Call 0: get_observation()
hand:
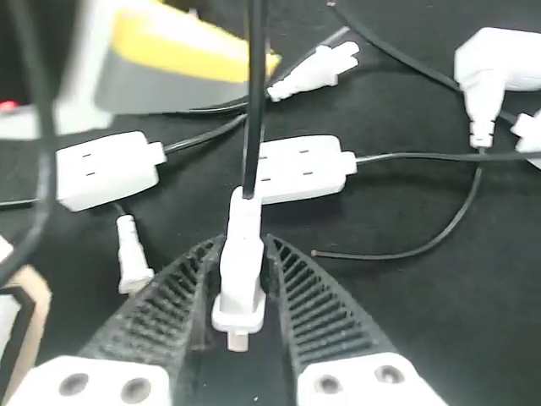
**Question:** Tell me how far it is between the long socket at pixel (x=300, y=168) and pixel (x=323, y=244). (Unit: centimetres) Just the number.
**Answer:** 4

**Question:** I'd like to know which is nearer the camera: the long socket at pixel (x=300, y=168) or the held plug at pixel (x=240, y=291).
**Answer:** held plug

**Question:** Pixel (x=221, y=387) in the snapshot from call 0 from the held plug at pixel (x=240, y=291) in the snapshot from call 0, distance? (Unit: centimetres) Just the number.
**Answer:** 10

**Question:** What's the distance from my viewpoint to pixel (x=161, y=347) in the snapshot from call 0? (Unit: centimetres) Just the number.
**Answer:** 8

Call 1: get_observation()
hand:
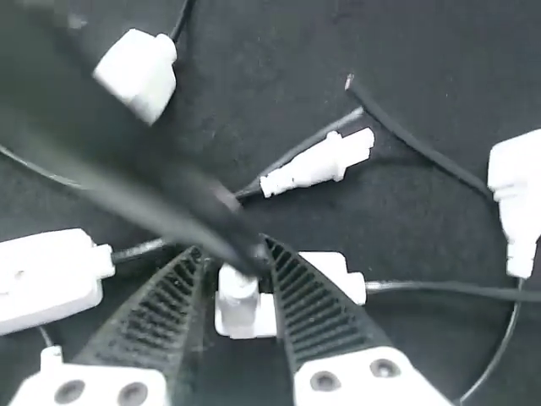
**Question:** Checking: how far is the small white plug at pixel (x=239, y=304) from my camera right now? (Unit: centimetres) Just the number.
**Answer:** 12

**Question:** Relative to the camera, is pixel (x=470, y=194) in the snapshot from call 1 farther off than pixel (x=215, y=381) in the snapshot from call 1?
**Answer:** yes

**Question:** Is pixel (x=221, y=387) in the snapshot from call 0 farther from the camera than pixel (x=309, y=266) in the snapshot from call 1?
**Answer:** yes

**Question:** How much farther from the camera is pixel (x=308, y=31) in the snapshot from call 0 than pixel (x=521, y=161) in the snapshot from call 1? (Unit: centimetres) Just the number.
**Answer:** 7

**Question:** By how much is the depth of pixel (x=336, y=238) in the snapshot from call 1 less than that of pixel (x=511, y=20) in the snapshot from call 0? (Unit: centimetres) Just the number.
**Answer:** 6

